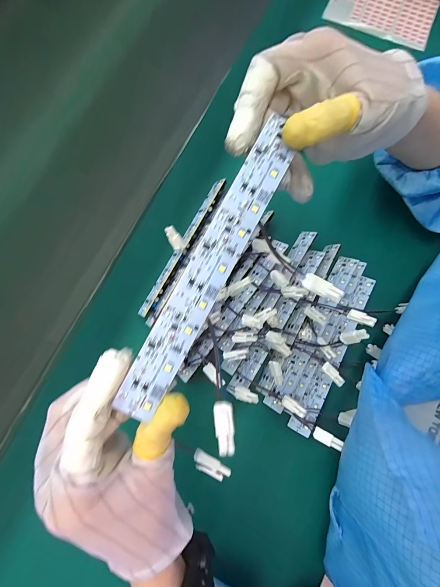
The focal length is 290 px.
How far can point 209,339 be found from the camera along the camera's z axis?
0.33 metres

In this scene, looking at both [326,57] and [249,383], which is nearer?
[326,57]

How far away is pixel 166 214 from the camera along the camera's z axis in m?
0.53

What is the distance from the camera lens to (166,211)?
1.735 ft

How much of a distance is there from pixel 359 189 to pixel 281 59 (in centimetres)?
23.4

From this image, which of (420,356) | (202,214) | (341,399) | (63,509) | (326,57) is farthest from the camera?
(202,214)

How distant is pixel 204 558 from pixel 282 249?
11.41 inches

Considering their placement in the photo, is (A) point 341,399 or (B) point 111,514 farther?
(A) point 341,399

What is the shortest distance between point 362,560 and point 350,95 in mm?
323

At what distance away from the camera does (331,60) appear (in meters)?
0.17

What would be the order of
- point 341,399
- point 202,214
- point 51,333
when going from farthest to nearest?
point 51,333 > point 202,214 > point 341,399

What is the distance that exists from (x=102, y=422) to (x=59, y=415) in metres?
0.04

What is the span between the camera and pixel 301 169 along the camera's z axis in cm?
19.7

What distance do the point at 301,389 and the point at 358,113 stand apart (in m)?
0.26

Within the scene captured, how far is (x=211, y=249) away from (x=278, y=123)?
0.09m

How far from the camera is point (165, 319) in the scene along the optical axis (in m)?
0.16

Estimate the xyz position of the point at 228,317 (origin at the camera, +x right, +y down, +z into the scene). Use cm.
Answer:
(1.0, 2.7, 33.0)

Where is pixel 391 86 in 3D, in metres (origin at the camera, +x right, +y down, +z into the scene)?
(0.101, -0.122, 0.172)

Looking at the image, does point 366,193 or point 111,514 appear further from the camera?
point 366,193

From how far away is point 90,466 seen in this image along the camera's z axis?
0.15 meters

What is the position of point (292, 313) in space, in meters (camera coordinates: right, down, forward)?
(0.083, 0.023, 0.332)

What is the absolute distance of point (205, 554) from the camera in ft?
0.74

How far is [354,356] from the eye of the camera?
0.33 meters
